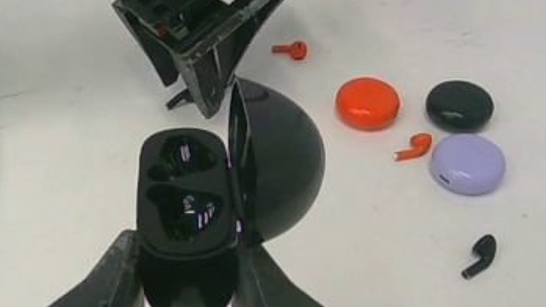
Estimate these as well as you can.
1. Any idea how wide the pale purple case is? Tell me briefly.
Around 4.7 centimetres, I'd say.
